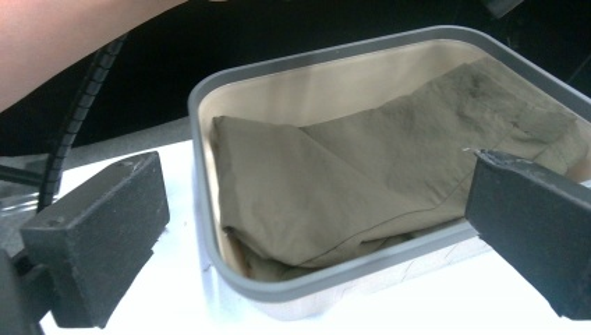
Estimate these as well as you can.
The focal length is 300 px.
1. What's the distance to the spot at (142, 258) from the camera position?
It's about 78 mm away.
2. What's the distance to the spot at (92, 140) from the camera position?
It's about 1137 mm away.
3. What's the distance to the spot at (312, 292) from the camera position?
It's about 146 mm away.
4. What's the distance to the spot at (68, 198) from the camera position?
It's about 64 mm away.
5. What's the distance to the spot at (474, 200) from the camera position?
It's about 87 mm away.
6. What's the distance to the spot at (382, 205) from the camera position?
It's about 209 mm away.
